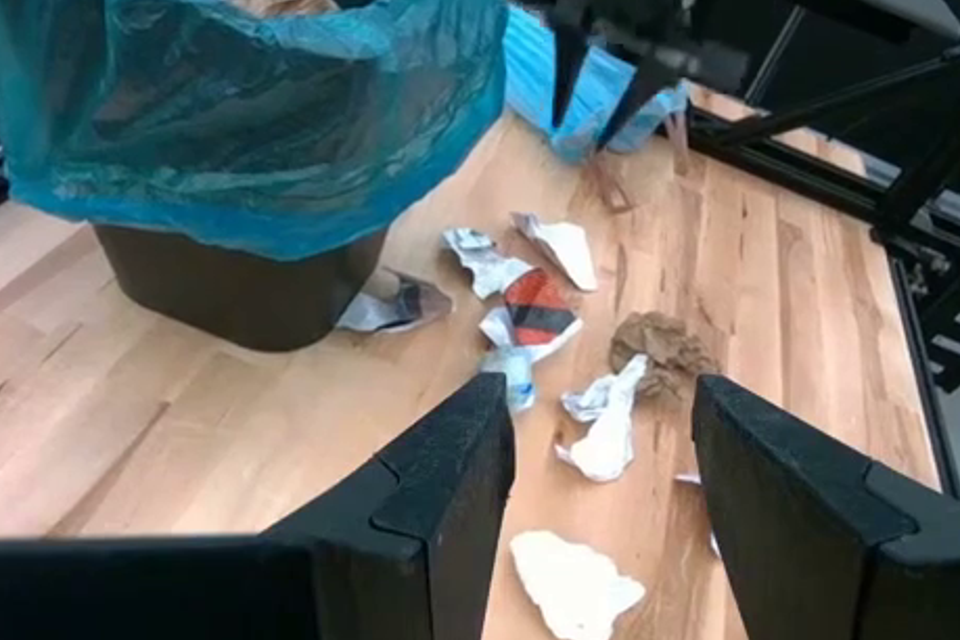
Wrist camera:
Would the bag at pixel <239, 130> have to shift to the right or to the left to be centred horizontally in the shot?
Right
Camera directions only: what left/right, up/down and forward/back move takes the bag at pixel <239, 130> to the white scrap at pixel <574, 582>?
Right: 14.4 cm, then down: 23.1 cm, then forward: 10.0 cm
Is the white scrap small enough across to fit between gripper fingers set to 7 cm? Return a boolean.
True
